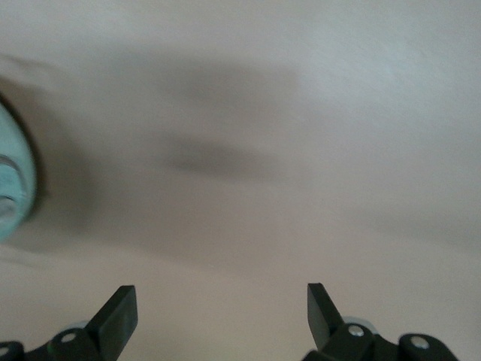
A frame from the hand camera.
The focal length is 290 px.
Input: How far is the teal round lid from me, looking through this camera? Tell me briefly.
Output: Approximately 14.2 in.
